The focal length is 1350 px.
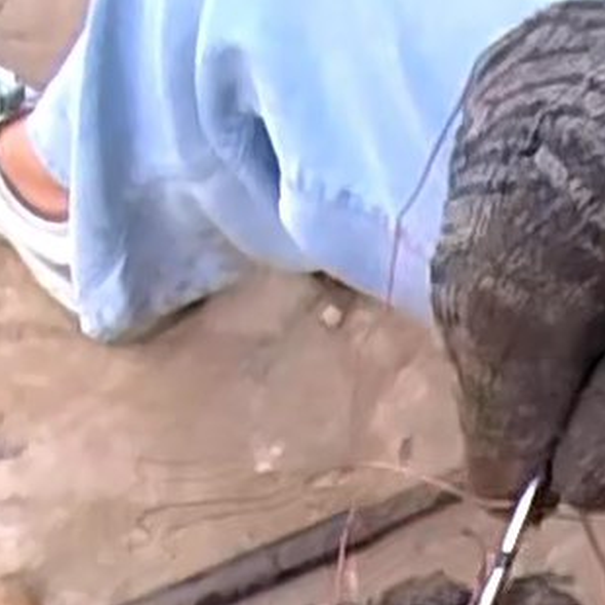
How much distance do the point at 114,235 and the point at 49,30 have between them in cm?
35.8

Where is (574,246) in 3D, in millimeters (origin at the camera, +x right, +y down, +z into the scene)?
(47, -9, 234)

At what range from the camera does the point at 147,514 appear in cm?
80.9

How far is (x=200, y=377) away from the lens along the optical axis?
33.51 inches

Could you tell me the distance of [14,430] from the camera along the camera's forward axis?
32.71 inches

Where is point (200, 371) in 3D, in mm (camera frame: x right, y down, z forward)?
(-65, 44, 852)

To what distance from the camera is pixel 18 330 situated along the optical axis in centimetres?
86.7

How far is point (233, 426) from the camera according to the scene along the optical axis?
83.8 cm

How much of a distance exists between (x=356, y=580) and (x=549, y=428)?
0.550 metres

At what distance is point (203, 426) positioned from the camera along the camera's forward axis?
838 millimetres

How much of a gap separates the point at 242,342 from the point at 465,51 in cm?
44.9

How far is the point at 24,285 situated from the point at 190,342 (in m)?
0.119

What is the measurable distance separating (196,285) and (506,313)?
0.552 m

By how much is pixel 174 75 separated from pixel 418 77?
0.122 meters

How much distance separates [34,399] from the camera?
33.07 inches

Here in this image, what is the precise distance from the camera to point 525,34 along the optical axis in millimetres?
266

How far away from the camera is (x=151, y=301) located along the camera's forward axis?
30.31 inches

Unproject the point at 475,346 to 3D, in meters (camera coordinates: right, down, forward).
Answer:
(0.031, 0.008, 0.242)
